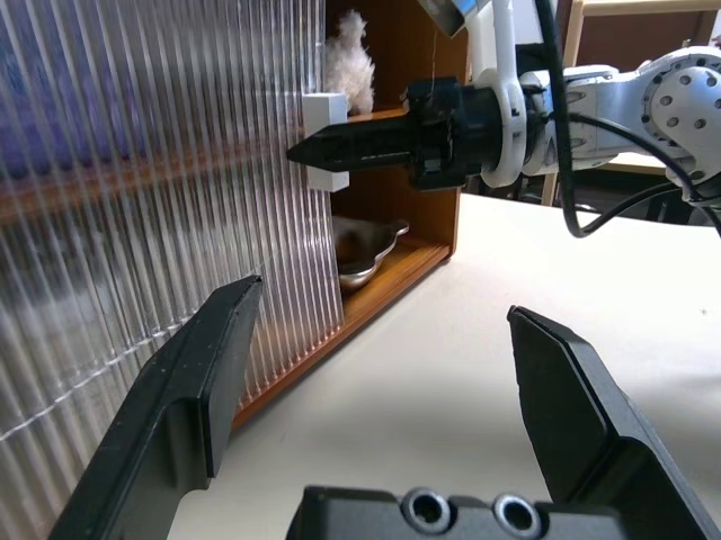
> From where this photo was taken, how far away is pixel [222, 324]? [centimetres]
8.0 cm
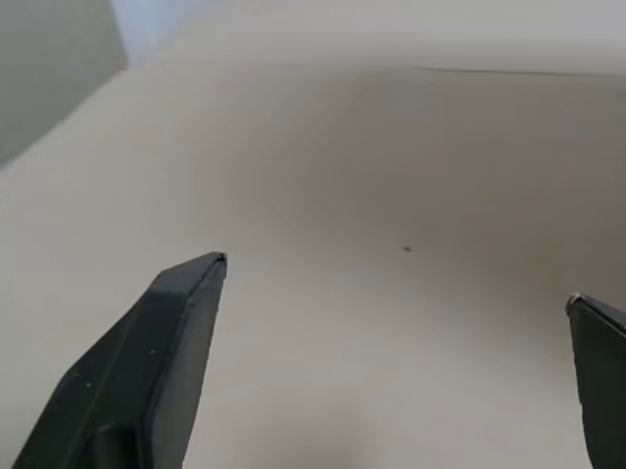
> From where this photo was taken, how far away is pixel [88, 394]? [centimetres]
7.1 cm
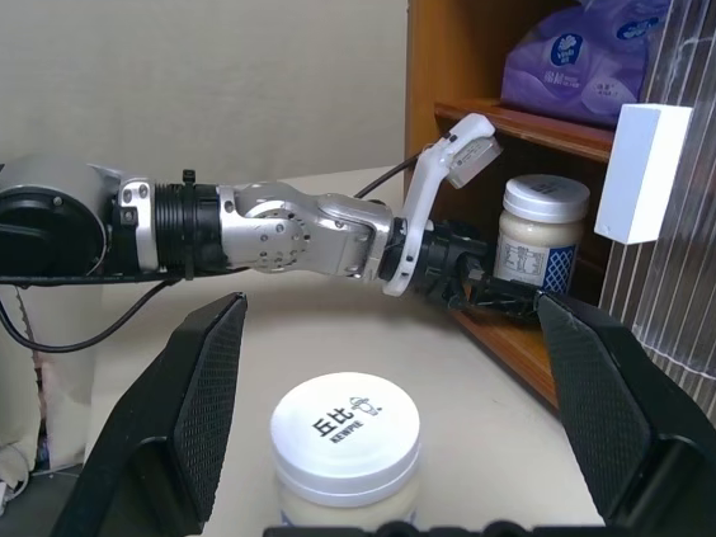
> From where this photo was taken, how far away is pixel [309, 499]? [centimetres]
16.0 cm
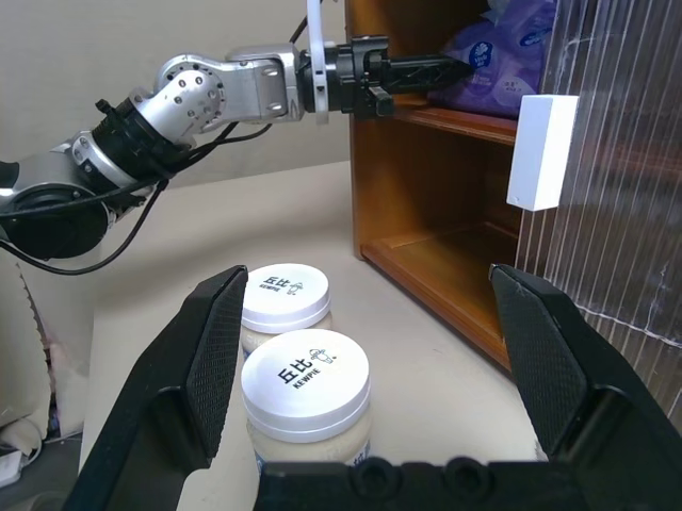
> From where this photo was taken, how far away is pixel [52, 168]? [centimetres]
30.6 cm
